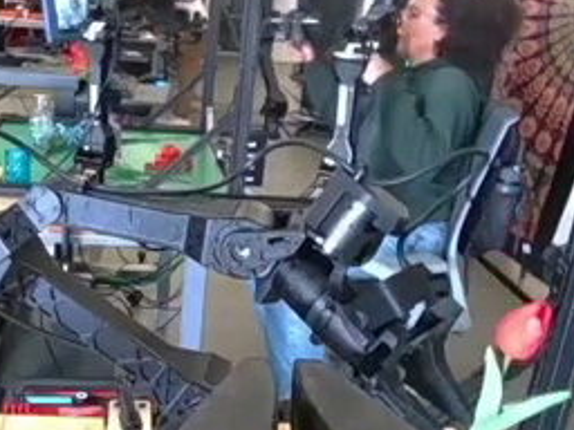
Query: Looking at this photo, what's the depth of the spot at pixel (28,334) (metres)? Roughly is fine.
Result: Approximately 2.2 m.
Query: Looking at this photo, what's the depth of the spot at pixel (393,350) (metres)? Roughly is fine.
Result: Approximately 0.6 m.
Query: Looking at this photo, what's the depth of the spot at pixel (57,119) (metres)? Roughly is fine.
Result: Approximately 2.3 m.
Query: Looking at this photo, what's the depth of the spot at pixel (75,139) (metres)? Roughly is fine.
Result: Approximately 2.1 m.
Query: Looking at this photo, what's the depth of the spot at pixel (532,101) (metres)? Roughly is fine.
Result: Approximately 3.7 m.
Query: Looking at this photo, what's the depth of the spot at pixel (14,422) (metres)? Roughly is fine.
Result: Approximately 0.8 m.
